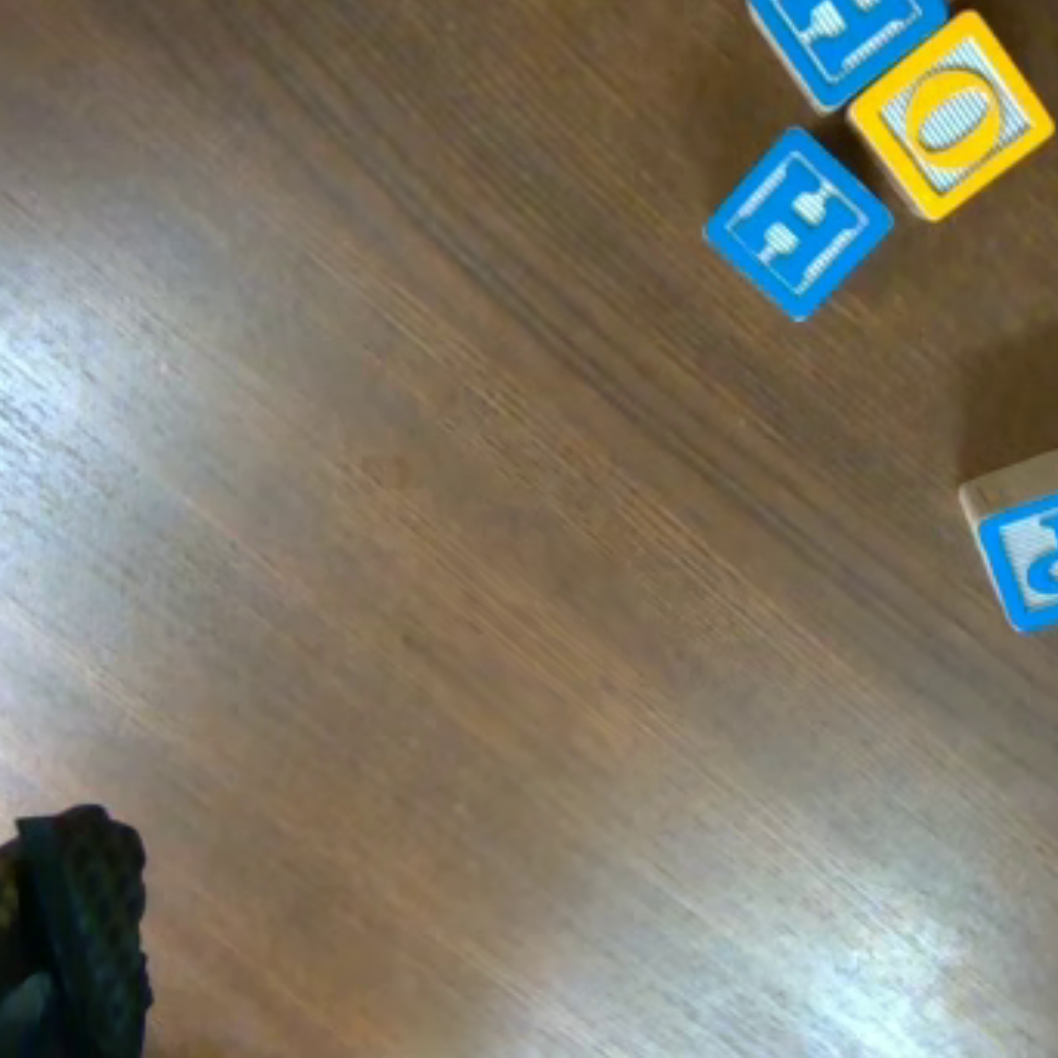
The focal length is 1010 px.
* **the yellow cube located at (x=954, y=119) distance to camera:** 0.20 m.
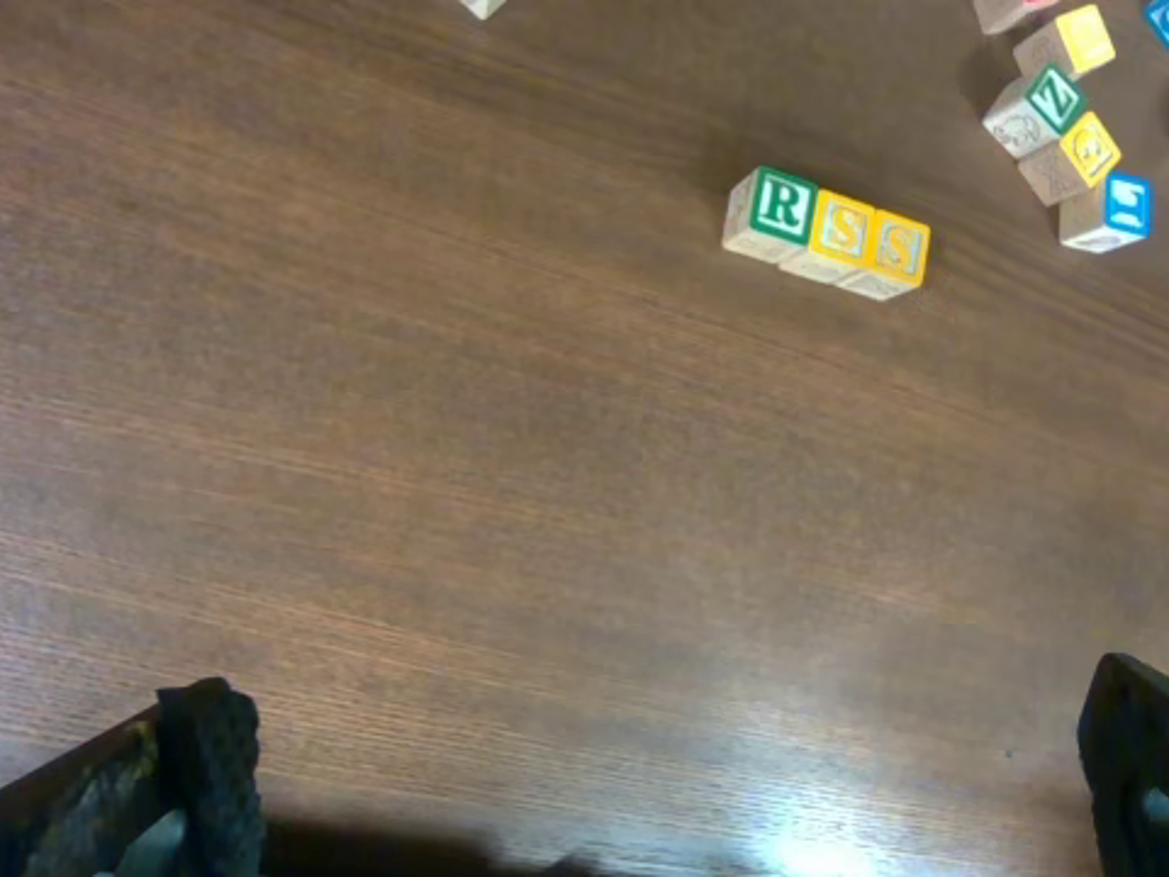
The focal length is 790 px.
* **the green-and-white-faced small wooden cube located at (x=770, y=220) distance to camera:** 0.35 m.
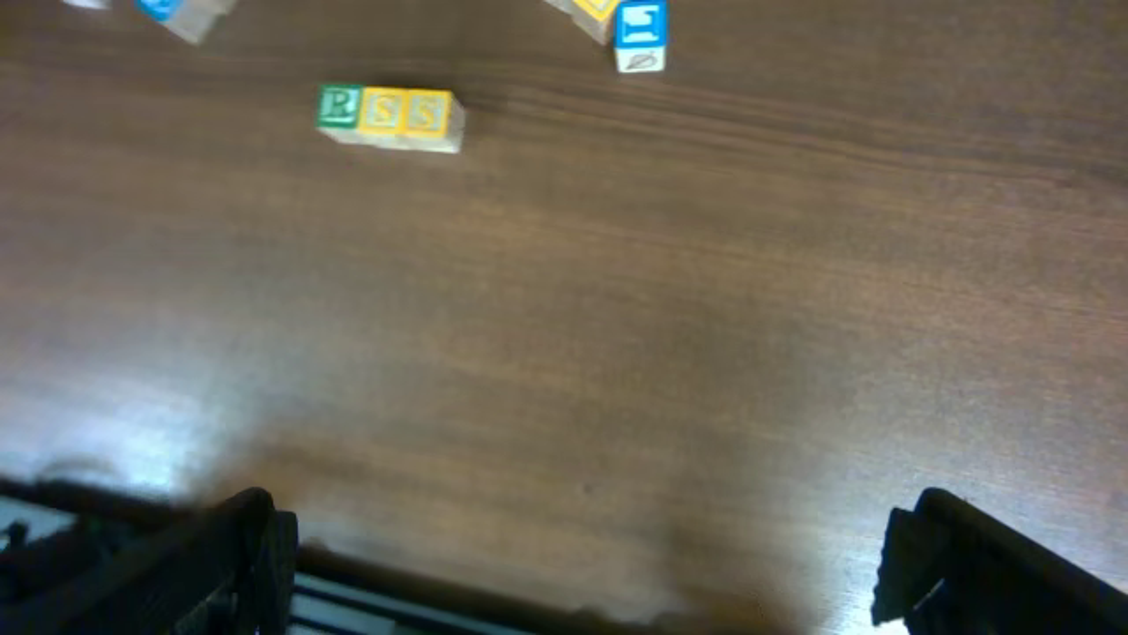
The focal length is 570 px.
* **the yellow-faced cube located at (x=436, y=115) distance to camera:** 0.37 m.
